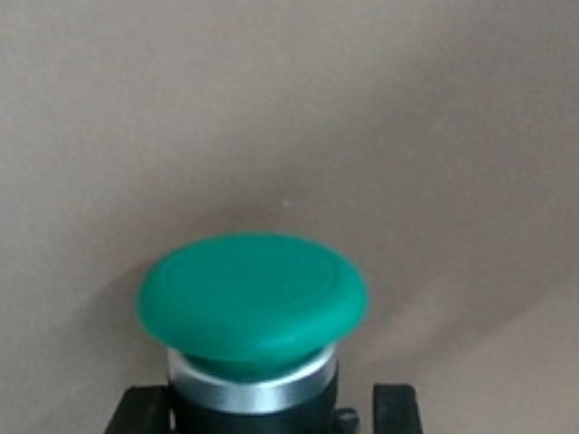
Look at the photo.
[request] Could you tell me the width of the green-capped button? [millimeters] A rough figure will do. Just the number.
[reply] 37
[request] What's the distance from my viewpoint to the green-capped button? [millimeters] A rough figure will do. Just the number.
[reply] 145
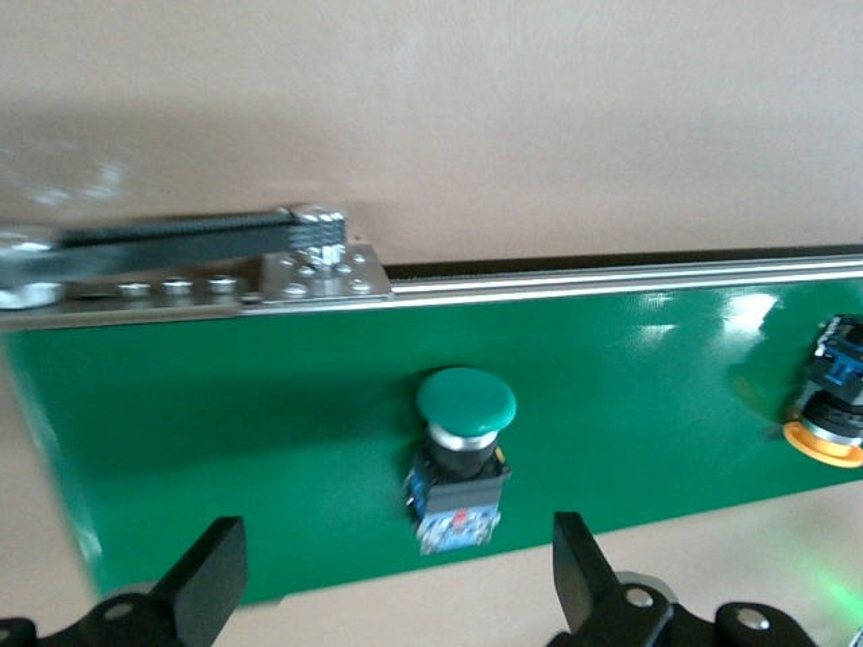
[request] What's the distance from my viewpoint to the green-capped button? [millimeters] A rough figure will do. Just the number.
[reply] 211
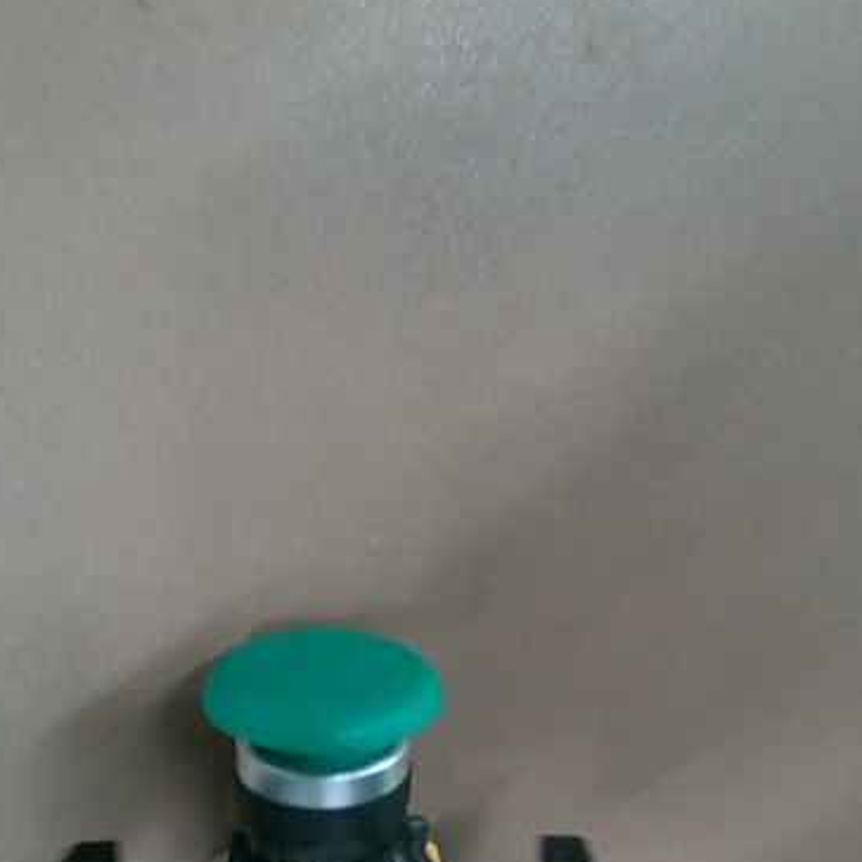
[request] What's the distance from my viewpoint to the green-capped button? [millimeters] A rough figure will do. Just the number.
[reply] 143
